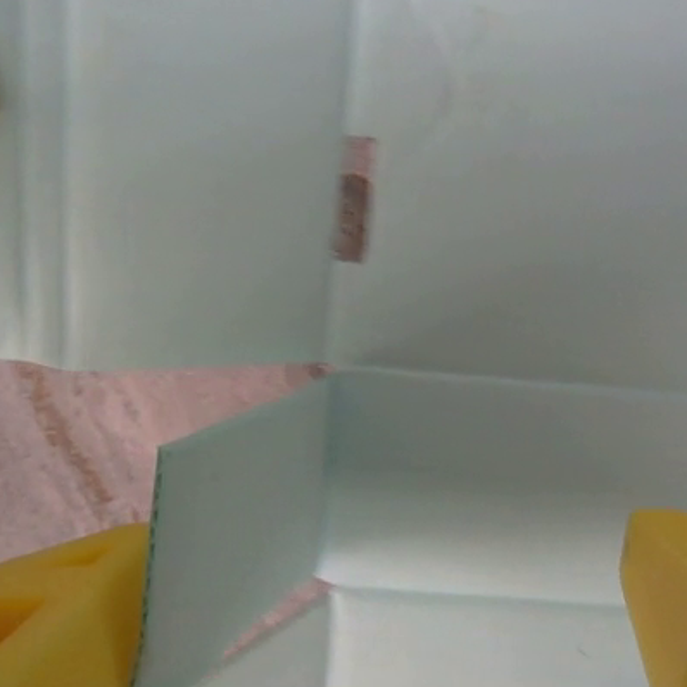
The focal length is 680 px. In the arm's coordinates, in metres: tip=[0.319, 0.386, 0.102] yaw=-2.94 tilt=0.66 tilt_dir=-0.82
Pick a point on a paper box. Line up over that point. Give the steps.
Paper box: at (675, 373)
Going straight down, the gripper lands at: (494, 484)
Offset right in the picture ≈ 0.037 m
Offset up in the picture ≈ 0.023 m
Picture right, in the arm's axes = (cos(yaw), sin(yaw)) = (cos(-2.94), sin(-2.94)) = (-0.980, -0.200)
Picture up, in the arm's axes = (-sin(yaw), cos(yaw)) = (0.200, -0.980)
Move = offset right * picture right + offset up * picture up = 0.037 * (-0.980, -0.200) + 0.023 * (0.200, -0.980) = (-0.032, -0.030) m
Goal = tip + move = (0.319, 0.386) + (-0.032, -0.030) = (0.287, 0.356) m
Length of the move = sqrt((-0.032)^2 + (-0.030)^2) = 0.044 m
Already lined up (within 0.02 m)? 0.044 >= 0.02, so no
